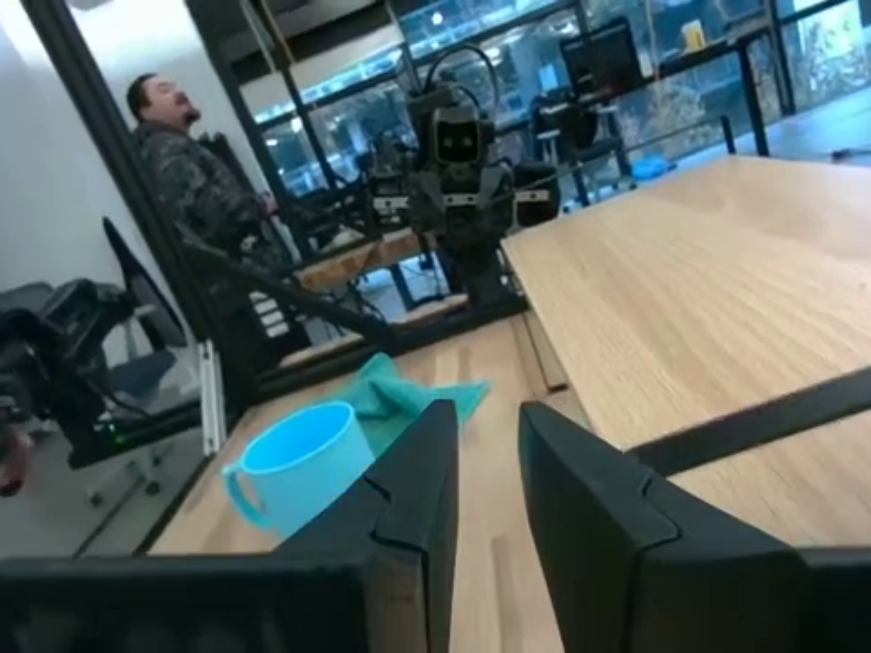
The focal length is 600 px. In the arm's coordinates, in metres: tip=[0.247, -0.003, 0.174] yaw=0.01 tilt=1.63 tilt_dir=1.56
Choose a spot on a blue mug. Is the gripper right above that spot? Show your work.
Blue mug: pixel (316, 459)
Going straight down, the gripper lands at: (572, 613)
Offset right in the picture: about -0.139 m
Offset up in the picture: about 0.244 m
Picture right, in the arm's axes = (cos(yaw), sin(yaw)) = (cos(0.01), sin(0.01)) = (1.000, 0.010)
Picture up, in the arm's axes = (-sin(yaw), cos(yaw)) = (-0.010, 1.000)
Move = offset right * picture right + offset up * picture up = -0.139 * (1.000, 0.010) + 0.244 * (-0.010, 1.000) = (-0.141, 0.243) m
New position = tip + move = (0.247, -0.003) + (-0.141, 0.243) = (0.106, 0.240) m
Length of the move = sqrt((-0.141)^2 + 0.243^2) = 0.281 m
Lined up (within 0.02 m)? 0.281 >= 0.02, so no
